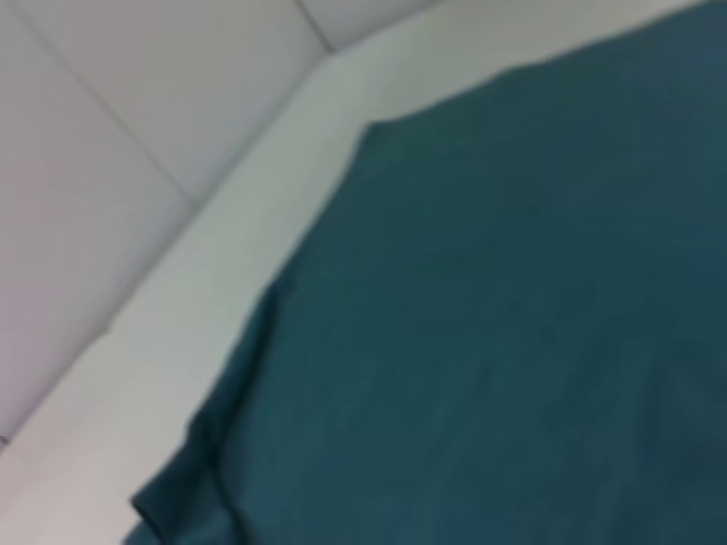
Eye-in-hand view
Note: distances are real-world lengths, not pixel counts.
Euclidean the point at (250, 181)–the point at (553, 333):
62.3 centimetres.
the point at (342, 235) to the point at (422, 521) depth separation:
28.8 centimetres.
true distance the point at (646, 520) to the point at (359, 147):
55.8 centimetres.
